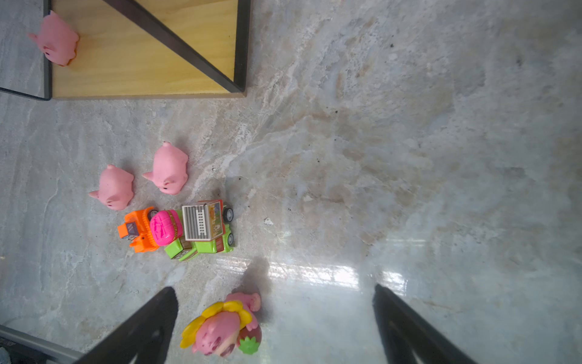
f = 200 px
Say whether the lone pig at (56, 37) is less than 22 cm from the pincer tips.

No

